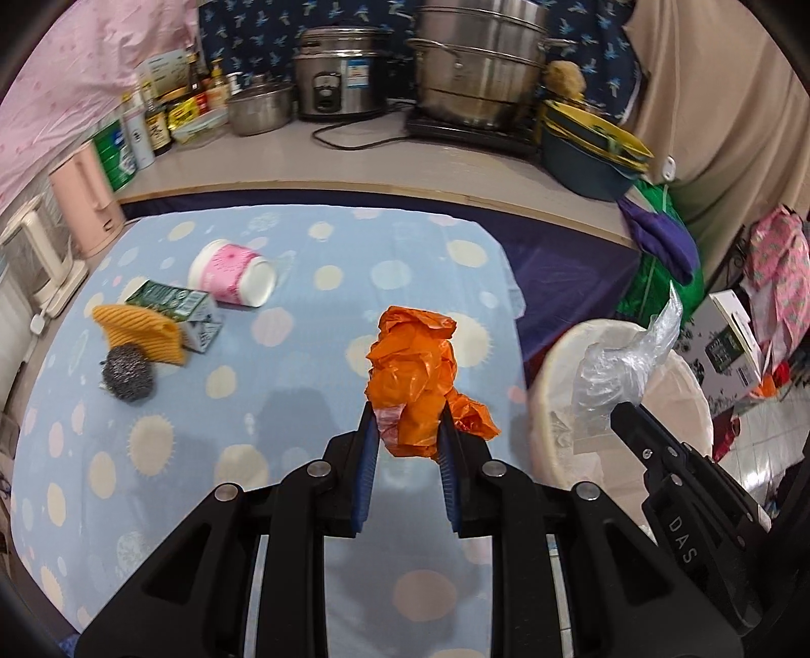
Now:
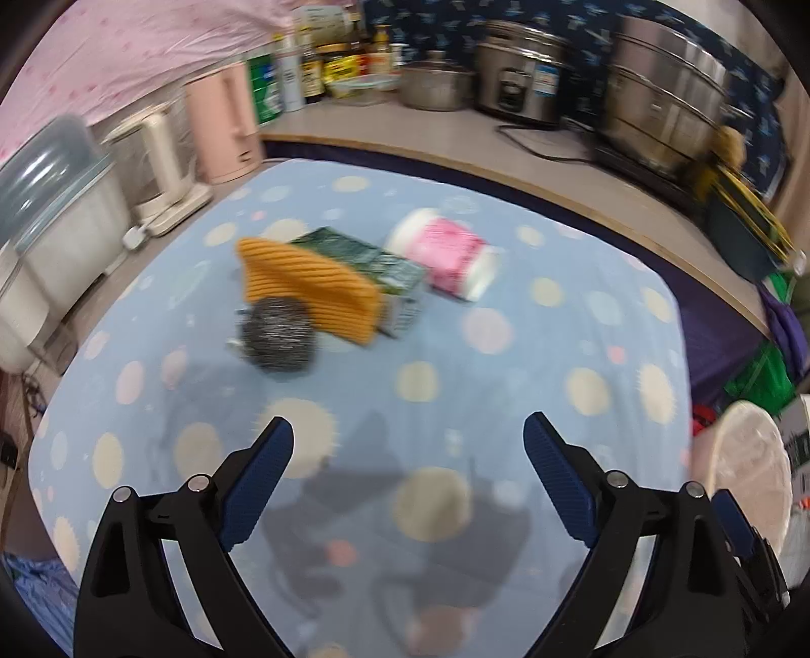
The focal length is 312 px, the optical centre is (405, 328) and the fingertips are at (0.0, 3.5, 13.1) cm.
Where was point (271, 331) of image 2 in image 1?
[116, 371]
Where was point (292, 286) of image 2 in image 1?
[130, 334]
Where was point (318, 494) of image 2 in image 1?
[169, 482]
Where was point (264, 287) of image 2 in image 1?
[118, 339]
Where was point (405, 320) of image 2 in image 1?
[206, 337]
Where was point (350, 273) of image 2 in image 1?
[153, 314]
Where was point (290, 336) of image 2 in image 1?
[128, 371]
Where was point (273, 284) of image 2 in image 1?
[121, 336]
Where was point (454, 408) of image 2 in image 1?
[250, 396]
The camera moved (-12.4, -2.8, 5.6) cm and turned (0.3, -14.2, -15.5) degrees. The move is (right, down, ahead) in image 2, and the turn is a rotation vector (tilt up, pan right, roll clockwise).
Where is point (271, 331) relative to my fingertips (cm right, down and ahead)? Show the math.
Same point in image 1: (116, 371)
Lens distortion: too large to triangulate
Depth ≈ 19.6 cm
Right of the camera ≈ -9.1 cm
Down from the camera ≈ 0.2 cm
From the fingertips = (right, down, depth) - fingertips = (-9.1, 0.2, 19.6) - (0.0, 3.5, 13.1) = (-9.1, -3.3, 6.5) cm
Is that point where the fingertips would close? no
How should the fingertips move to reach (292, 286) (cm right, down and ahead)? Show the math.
Same point in image 1: (130, 334)
Lens distortion: too large to triangulate
Depth ≈ 23.7 cm
Right of the camera ≈ -9.1 cm
Down from the camera ≈ -3.4 cm
From the fingertips = (right, down, depth) - fingertips = (-9.1, -3.4, 23.7) - (0.0, 3.5, 13.1) = (-9.1, -6.9, 10.6) cm
Is that point where the fingertips would close? no
